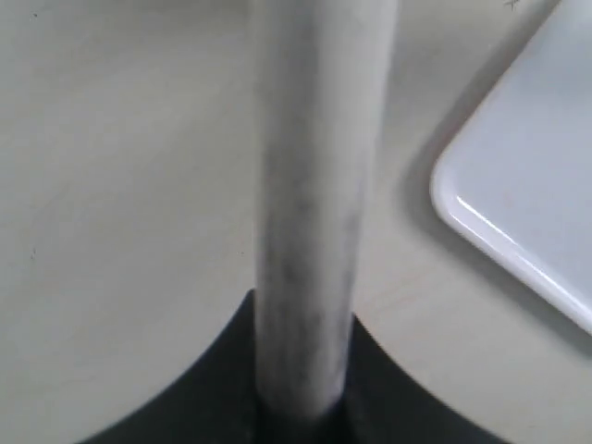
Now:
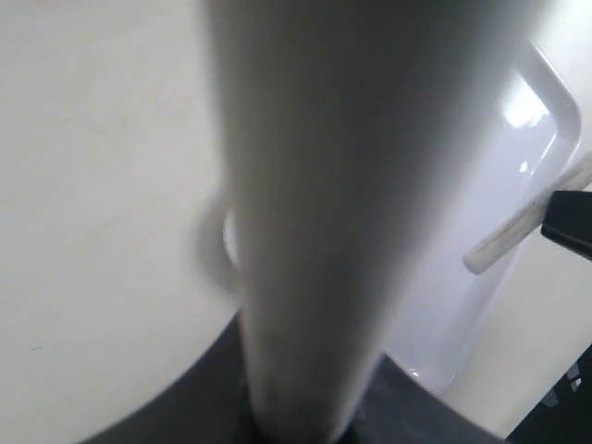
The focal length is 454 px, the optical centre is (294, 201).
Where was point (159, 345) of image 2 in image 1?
[367, 273]
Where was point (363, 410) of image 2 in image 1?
on the gripper
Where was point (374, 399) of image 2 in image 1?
on the gripper
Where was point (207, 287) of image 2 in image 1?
[408, 227]
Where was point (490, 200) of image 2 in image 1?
out of view
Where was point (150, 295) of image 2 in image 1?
[359, 232]
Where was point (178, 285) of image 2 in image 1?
[383, 225]
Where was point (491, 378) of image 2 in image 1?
out of view
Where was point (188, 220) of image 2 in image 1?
[391, 168]
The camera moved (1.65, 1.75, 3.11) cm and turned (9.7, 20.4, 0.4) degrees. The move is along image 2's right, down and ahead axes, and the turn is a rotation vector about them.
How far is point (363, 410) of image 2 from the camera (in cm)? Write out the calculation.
Match in image 1: it moves with the camera, so can't triangulate
Estimated depth ≈ 6.7 cm
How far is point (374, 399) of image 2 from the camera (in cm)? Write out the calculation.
Match in image 1: it moves with the camera, so can't triangulate
Estimated depth ≈ 7.0 cm
